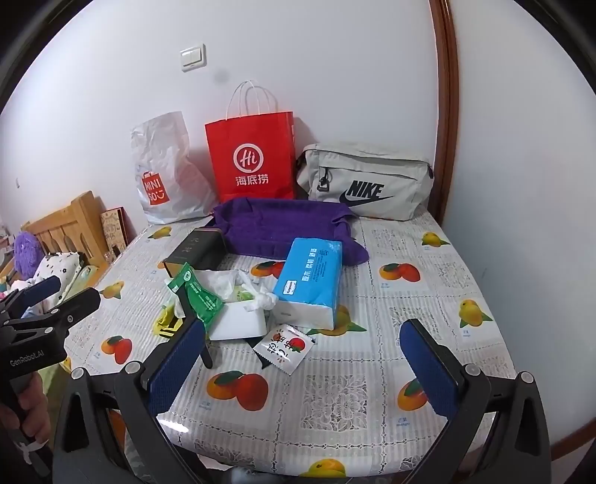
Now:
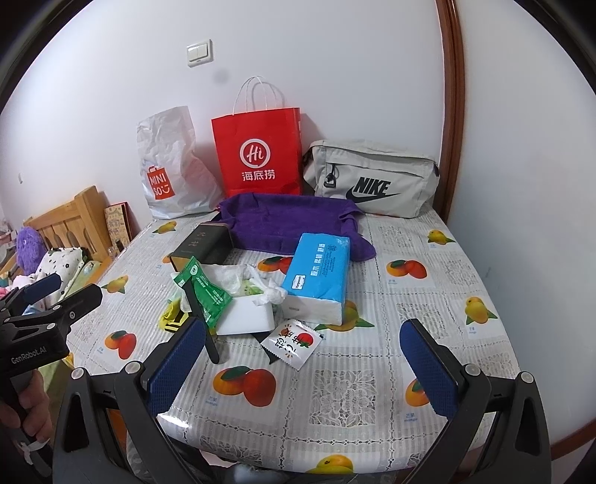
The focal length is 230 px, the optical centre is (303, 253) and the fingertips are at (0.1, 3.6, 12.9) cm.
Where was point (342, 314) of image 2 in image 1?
[334, 318]
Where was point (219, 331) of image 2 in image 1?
[212, 336]
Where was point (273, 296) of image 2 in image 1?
[264, 301]
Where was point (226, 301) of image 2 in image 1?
[218, 307]
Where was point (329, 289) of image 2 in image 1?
[320, 294]
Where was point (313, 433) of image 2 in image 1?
[305, 438]
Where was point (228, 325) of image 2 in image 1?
[220, 330]
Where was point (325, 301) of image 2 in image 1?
[316, 306]
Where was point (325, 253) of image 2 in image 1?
[316, 258]
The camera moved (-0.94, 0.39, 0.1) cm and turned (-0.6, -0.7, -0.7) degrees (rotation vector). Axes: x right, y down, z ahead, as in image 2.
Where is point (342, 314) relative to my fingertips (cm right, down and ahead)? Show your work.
Same point in image 1: (334, 318)
Lens distortion: small
Corrected for the turn = (334, 318) rotated by (0.6, 0.7, 0.7) degrees = (336, 316)
Parallax in x = 336 − 342 = -6 px, too small to triangulate
Depth ≈ 31.9 cm
Right of the camera ≈ 5.7 cm
Down from the camera ≈ 8.7 cm
From the fingertips = (right, down, depth) − fingertips = (5.7, 8.7, 31.9) − (0.1, 3.6, 12.9) = (5.6, 5.1, 19.0) cm
Between the fingers? no
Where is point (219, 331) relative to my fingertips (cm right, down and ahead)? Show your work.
Same point in image 1: (212, 336)
Lens distortion: too large to triangulate
Depth ≈ 29.0 cm
Right of the camera ≈ -11.6 cm
Down from the camera ≈ 10.8 cm
From the fingertips = (right, down, depth) − fingertips = (-11.6, 10.8, 29.0) − (0.1, 3.6, 12.9) = (-11.7, 7.2, 16.1) cm
Between the fingers? no
